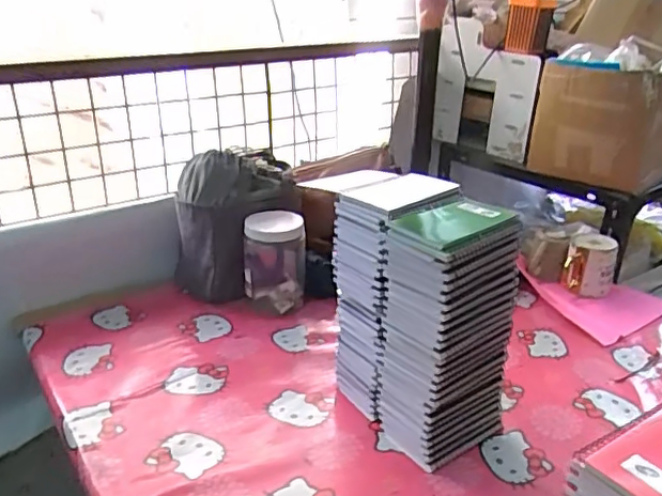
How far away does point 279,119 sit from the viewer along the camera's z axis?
121.7 cm

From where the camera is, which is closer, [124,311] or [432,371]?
[432,371]

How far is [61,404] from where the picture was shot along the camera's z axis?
2.626 feet

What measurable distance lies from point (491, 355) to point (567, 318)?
367 mm

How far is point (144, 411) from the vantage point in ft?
2.627

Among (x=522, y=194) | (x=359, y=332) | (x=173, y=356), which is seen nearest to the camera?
(x=359, y=332)

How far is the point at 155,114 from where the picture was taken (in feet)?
3.514

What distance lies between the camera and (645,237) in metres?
1.340

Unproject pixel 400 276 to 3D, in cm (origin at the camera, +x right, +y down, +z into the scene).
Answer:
(7.5, 3.1, 65.1)

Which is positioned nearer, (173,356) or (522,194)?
(173,356)

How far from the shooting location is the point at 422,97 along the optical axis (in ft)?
3.637

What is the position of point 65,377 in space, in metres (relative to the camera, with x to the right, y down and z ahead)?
(-0.377, 0.185, 0.870)

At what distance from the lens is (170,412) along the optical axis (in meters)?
0.800

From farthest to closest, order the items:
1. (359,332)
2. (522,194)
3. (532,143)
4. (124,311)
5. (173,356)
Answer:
(522,194), (532,143), (124,311), (173,356), (359,332)

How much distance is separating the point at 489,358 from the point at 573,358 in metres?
0.262

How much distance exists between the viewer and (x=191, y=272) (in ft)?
3.457

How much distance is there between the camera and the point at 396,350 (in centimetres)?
68.8

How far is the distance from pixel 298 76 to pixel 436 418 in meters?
0.773

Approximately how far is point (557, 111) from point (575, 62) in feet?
0.303

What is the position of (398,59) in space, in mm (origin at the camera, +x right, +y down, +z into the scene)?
(148, -415, 1329)

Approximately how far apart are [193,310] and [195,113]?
14.06 inches

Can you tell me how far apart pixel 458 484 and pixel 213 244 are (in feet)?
1.805

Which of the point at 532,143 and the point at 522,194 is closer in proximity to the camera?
the point at 532,143
